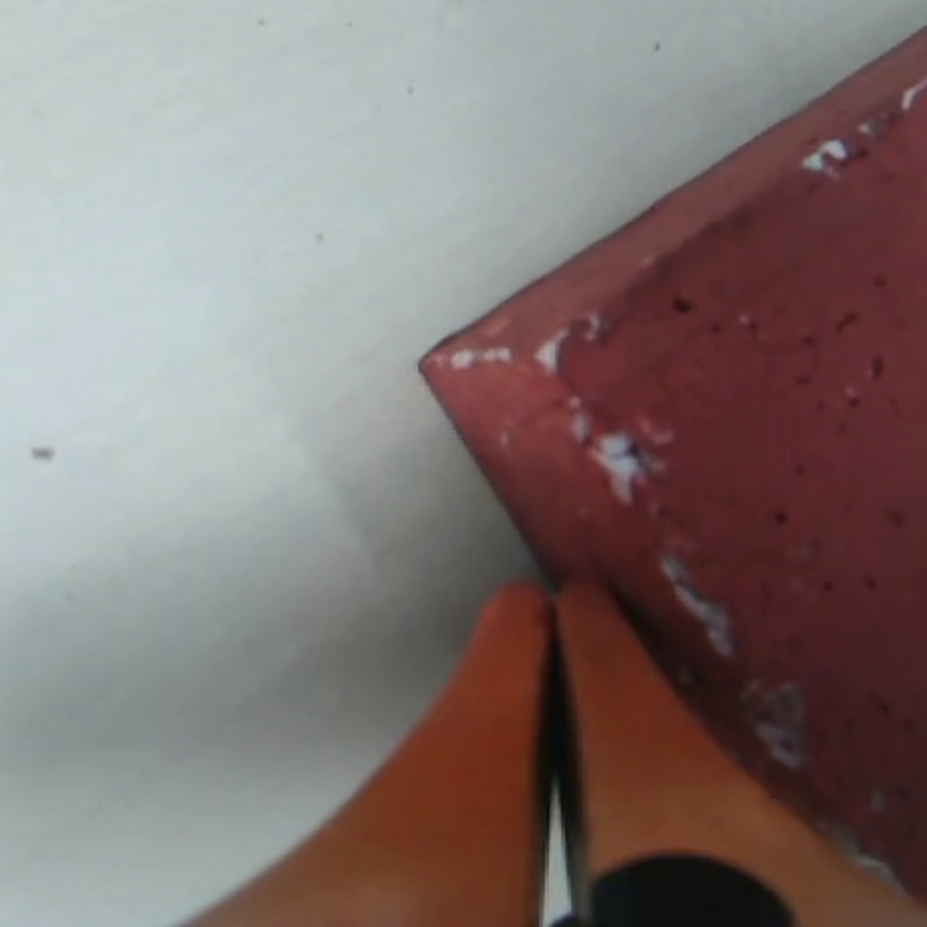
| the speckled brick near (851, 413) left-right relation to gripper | Right |
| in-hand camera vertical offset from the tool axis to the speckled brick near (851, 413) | Up by 34 mm |
